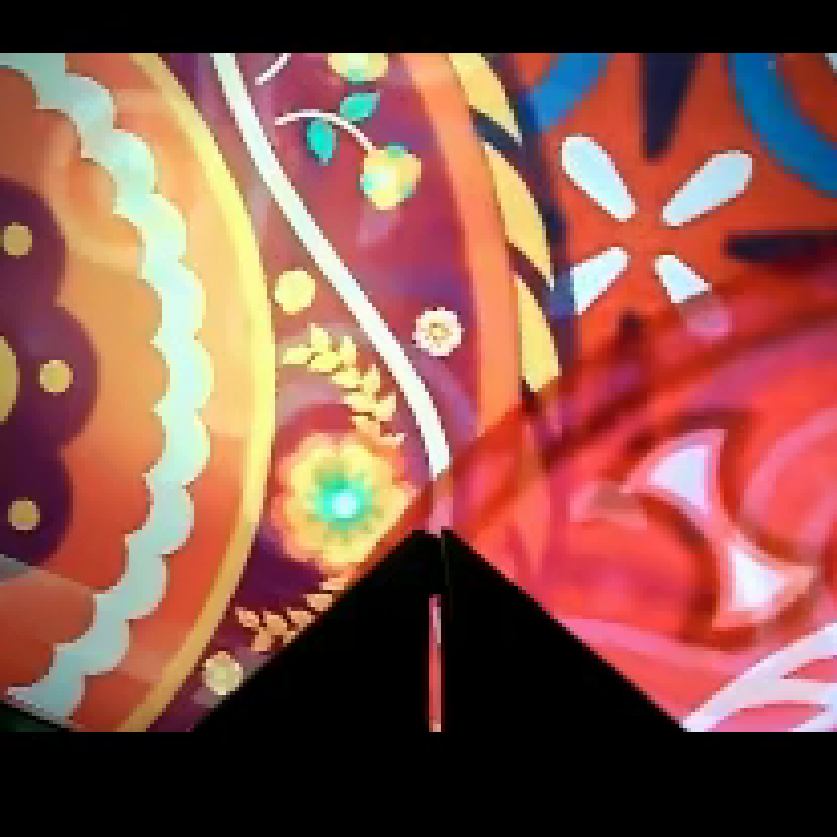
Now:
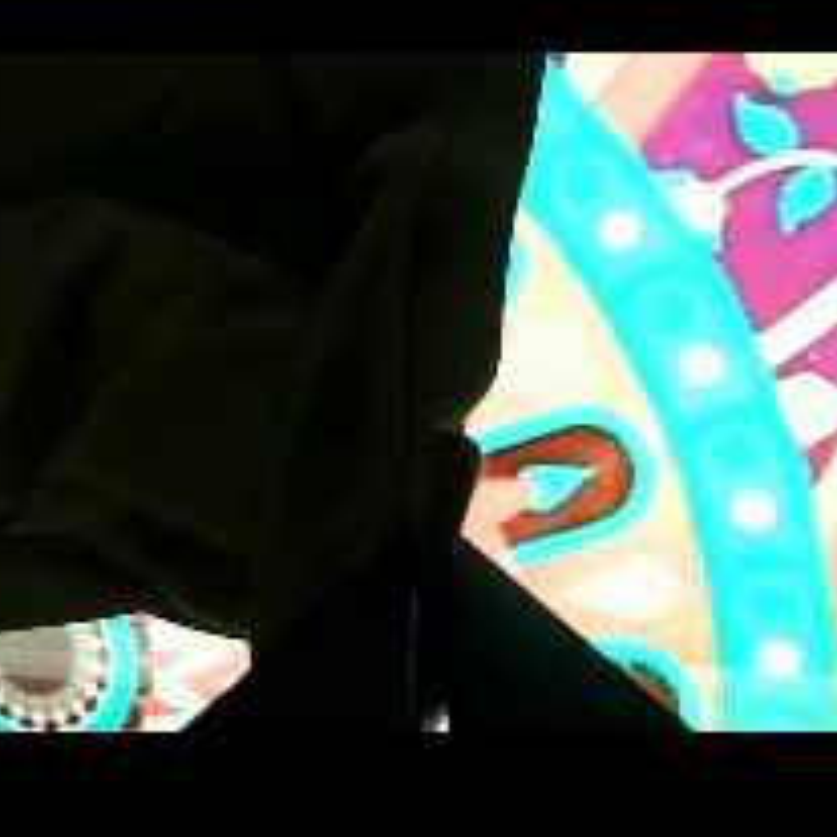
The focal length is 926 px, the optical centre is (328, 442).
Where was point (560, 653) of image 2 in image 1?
on the gripper
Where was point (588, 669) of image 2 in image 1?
on the gripper
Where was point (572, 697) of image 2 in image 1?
on the gripper
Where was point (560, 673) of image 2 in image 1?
on the gripper
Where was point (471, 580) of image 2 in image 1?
on the gripper
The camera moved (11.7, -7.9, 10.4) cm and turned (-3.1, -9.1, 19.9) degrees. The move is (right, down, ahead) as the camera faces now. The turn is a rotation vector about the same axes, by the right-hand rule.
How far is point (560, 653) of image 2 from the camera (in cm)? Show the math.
Match in image 1: it moves with the camera, so can't triangulate
Estimated depth ≈ 11.9 cm
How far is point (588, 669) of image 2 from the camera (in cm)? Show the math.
Match in image 1: it moves with the camera, so can't triangulate
Estimated depth ≈ 11.6 cm
